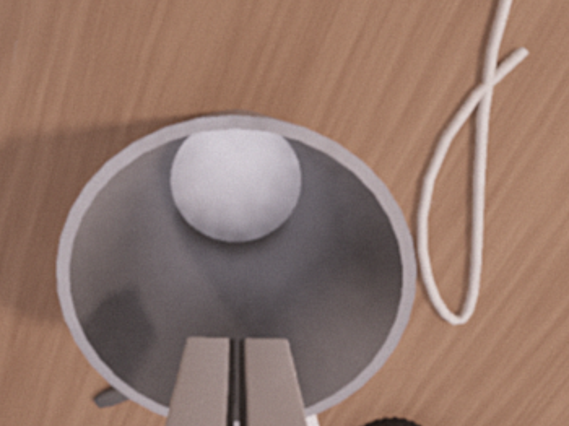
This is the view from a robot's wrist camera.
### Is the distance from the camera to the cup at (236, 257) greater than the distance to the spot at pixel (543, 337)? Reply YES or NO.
NO

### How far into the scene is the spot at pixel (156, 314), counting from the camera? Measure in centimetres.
roughly 14.4 centimetres

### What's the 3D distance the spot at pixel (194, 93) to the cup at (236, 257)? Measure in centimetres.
roughly 7.1 centimetres

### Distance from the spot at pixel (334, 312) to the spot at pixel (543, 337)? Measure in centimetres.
roughly 14.9 centimetres

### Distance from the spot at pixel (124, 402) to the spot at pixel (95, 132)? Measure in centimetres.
roughly 14.6 centimetres

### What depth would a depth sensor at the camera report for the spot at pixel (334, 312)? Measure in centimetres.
roughly 14.4 centimetres

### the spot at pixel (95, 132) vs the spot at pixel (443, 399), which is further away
the spot at pixel (443, 399)

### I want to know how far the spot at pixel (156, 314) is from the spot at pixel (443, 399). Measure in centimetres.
roughly 17.4 centimetres

